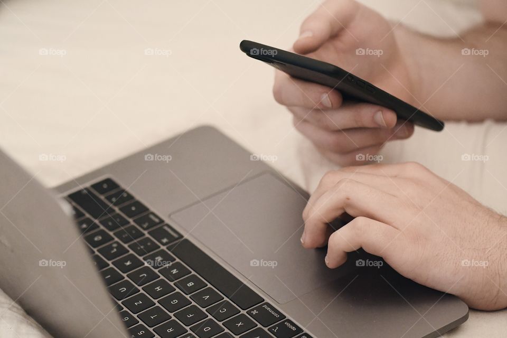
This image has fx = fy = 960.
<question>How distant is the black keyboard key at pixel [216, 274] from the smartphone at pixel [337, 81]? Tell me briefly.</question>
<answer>0.161 metres</answer>
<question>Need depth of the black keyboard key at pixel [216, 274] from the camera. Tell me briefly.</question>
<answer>Estimated at 0.666 metres.</answer>
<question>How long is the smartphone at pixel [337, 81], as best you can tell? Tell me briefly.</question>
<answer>around 0.155 metres</answer>
